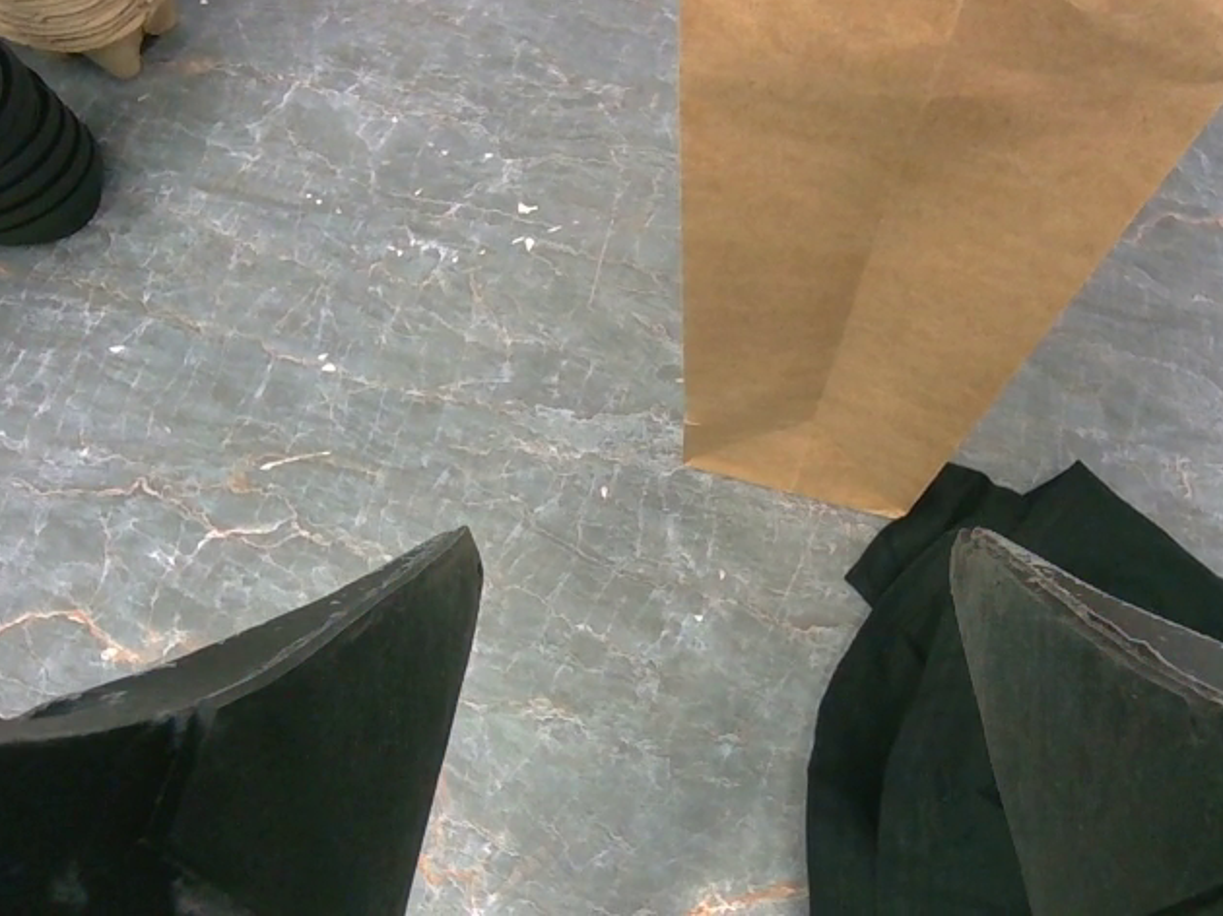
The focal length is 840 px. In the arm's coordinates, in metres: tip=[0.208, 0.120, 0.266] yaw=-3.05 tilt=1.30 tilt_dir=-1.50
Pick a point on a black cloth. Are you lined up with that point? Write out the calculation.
Black cloth: pixel (911, 852)
Where the gripper would land if lowered straight down: (676, 715)
Error right in the picture ~ 0.090 m
Error up in the picture ~ -0.057 m
Picture right, in the arm's axes = (cos(yaw), sin(yaw)) = (cos(-3.05), sin(-3.05)) = (-0.996, -0.091)
Picture up, in the arm's axes = (-sin(yaw), cos(yaw)) = (0.091, -0.996)
Move = error right * picture right + error up * picture up = 0.090 * (-0.996, -0.091) + (-0.057) * (0.091, -0.996) = (-0.095, 0.049) m
Goal = tip + move = (0.208, 0.120) + (-0.095, 0.049) = (0.113, 0.169) m
Distance to move = sqrt((-0.095)**2 + 0.049**2) = 0.107 m
Lined up (within 0.02 m)? 0.107 >= 0.02, so no
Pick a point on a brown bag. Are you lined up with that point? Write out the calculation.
Brown bag: pixel (940, 130)
Where the gripper would land if lowered straight down: (676, 715)
Error right in the picture ~ 0.056 m
Error up in the picture ~ 0.110 m
Picture right, in the arm's axes = (cos(yaw), sin(yaw)) = (cos(-3.05), sin(-3.05)) = (-0.996, -0.091)
Picture up, in the arm's axes = (-sin(yaw), cos(yaw)) = (0.091, -0.996)
Move = error right * picture right + error up * picture up = 0.056 * (-0.996, -0.091) + 0.110 * (0.091, -0.996) = (-0.046, -0.115) m
Goal = tip + move = (0.208, 0.120) + (-0.046, -0.115) = (0.162, 0.005) m
Distance to move = sqrt((-0.046)**2 + (-0.115)**2) = 0.124 m
Lined up (within 0.02 m)? 0.124 >= 0.02, so no
